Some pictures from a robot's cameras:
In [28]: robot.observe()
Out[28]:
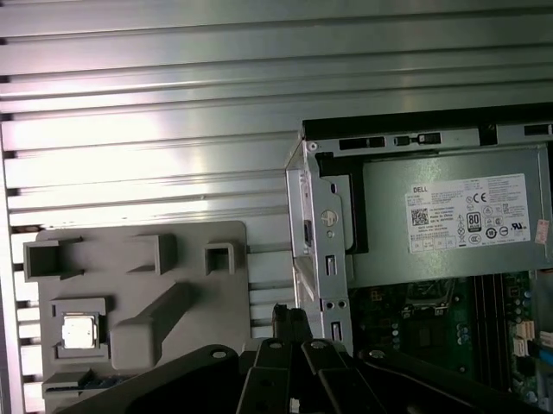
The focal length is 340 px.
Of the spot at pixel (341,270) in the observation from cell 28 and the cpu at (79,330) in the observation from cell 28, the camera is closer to the spot at pixel (341,270) in the observation from cell 28.
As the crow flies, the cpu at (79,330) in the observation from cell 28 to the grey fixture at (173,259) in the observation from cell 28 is 11.8 cm.
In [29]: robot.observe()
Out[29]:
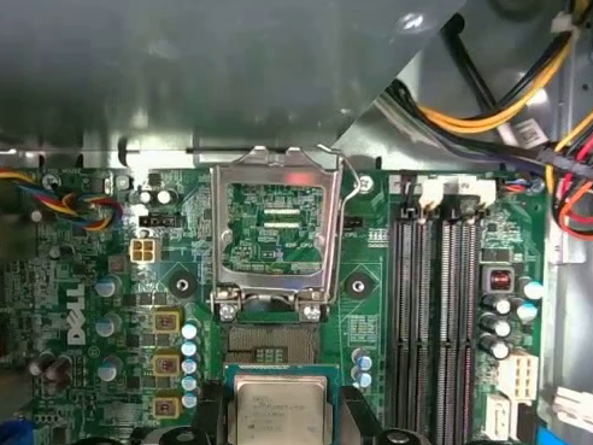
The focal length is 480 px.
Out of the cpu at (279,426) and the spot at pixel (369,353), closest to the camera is the cpu at (279,426).
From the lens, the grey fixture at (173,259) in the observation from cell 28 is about 34.9 cm away.
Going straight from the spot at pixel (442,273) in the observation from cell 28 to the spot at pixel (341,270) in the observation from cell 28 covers 6.9 cm.
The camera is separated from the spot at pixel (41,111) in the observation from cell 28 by 35.9 cm.
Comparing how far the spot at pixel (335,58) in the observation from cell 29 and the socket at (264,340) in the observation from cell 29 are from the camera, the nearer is the spot at pixel (335,58) in the observation from cell 29.
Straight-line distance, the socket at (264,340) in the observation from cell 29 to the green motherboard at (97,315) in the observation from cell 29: 7.3 cm.
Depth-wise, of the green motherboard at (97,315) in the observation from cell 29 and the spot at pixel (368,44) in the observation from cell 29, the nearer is the spot at pixel (368,44) in the observation from cell 29.
